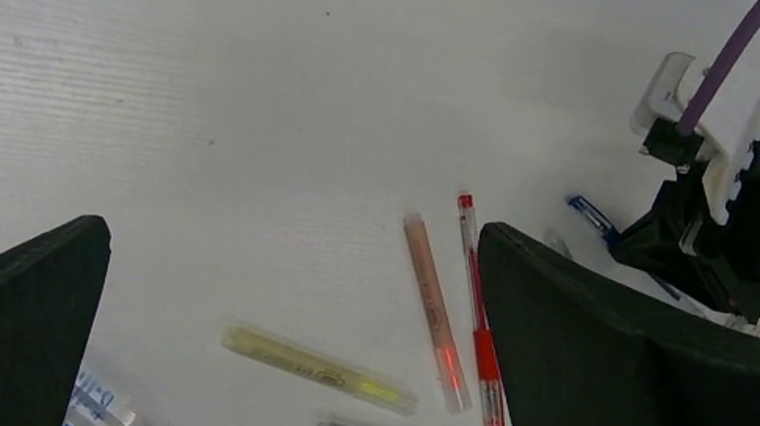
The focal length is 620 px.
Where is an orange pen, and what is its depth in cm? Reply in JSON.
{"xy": [445, 348], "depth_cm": 36.3}
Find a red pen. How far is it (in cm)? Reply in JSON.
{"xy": [491, 414], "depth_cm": 37.0}
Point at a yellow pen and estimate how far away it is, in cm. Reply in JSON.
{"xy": [243, 340], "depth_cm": 32.2}
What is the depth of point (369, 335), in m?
0.353
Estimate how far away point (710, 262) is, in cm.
31.2
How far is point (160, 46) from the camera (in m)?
0.339
